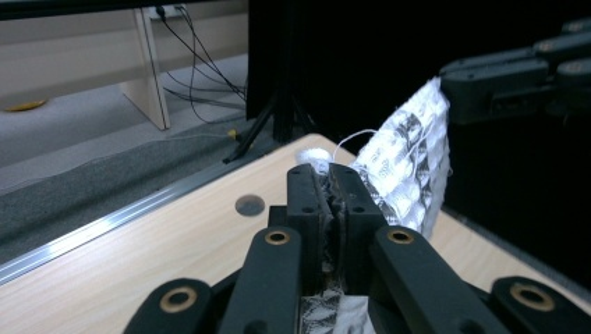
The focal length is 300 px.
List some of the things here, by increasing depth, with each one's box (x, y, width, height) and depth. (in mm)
1. black tripod stand: [223, 0, 91, 163], 1443 mm
2. yellow round object: [6, 100, 40, 11], 1691 mm

